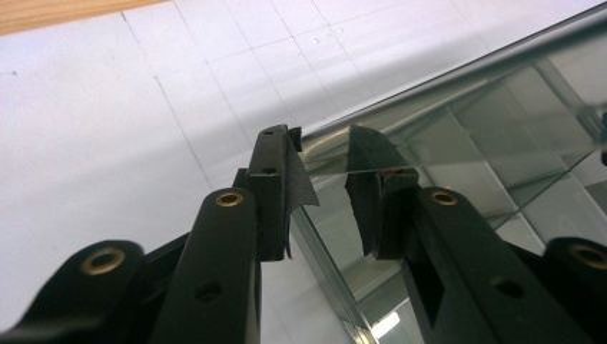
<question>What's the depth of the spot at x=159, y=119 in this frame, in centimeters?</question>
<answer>About 17 cm.</answer>
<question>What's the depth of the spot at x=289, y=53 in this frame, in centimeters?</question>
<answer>About 21 cm.</answer>
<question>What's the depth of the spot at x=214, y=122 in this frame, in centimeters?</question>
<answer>About 18 cm.</answer>
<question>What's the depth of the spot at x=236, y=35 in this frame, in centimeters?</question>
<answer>About 20 cm.</answer>
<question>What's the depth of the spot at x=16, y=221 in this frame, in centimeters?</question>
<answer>About 14 cm.</answer>
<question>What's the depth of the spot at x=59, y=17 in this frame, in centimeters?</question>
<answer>About 18 cm.</answer>
